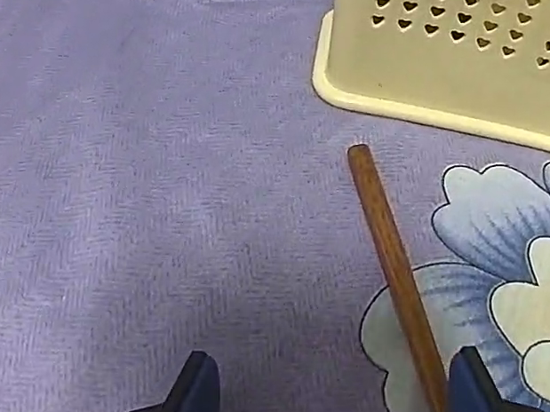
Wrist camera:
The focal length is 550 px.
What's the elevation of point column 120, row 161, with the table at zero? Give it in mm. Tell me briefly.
It's 0 millimeters up.
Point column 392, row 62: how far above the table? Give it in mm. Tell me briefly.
Its height is 20 millimeters.
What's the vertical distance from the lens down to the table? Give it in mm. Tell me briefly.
It's 134 millimeters up.
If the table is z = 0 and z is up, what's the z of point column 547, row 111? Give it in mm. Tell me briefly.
It's 15 millimeters up.
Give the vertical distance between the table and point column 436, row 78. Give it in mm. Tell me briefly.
It's 18 millimeters up.
